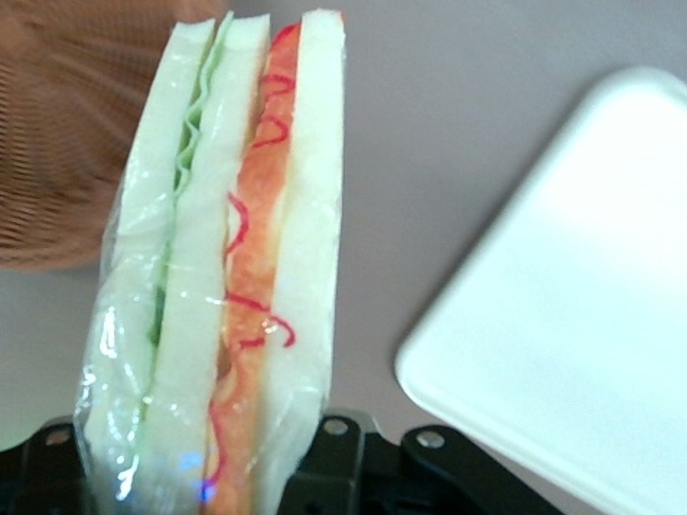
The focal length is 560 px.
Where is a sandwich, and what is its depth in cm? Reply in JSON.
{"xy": [207, 384], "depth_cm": 10.2}
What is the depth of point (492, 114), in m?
0.346
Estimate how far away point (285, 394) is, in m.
0.104
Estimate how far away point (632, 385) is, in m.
0.383
